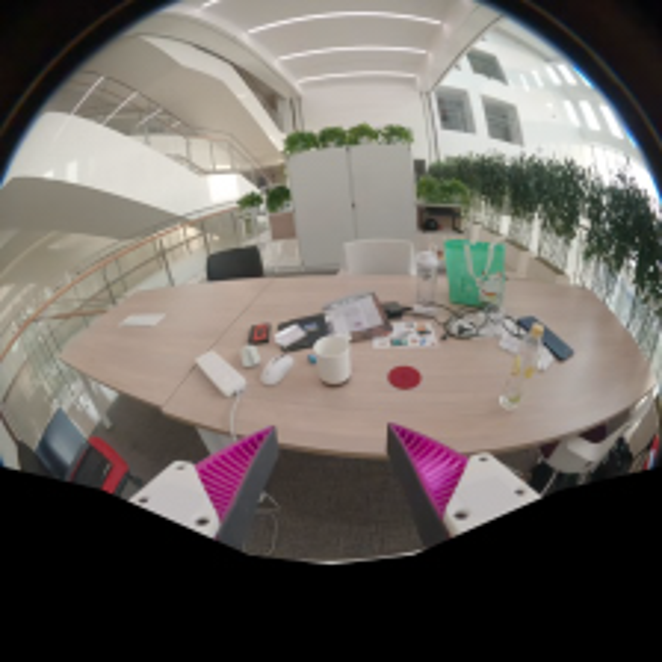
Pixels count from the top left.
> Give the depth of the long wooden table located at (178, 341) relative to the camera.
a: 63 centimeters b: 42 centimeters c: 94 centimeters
c
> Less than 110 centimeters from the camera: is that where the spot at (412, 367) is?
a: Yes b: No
a
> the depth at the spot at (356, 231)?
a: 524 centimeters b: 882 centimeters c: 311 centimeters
c
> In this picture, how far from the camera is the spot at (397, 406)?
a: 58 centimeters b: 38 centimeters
a
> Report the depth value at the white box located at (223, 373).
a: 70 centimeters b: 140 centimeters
a
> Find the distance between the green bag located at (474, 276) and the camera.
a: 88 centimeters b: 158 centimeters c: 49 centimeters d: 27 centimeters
a
